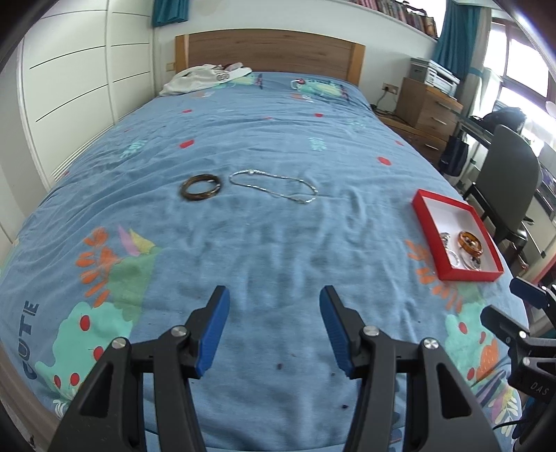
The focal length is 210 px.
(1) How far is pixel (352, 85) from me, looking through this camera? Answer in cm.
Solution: roughly 124 centimetres
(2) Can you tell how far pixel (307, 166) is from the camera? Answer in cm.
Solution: roughly 44 centimetres
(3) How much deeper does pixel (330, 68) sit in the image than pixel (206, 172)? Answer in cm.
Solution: roughly 92 centimetres
